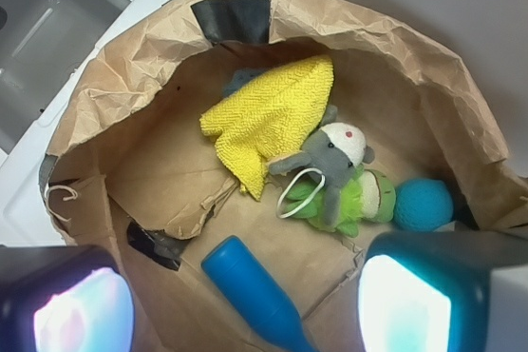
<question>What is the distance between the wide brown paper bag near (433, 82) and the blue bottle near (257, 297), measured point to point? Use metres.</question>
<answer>0.166</answer>
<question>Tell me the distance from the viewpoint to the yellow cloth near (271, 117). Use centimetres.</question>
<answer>19.3</answer>
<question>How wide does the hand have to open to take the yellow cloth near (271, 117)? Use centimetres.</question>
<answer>5.4</answer>
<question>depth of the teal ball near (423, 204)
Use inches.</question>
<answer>8.0</answer>
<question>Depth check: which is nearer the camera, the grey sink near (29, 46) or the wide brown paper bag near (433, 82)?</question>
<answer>wide brown paper bag</answer>
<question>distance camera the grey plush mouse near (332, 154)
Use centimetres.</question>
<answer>19.1</answer>
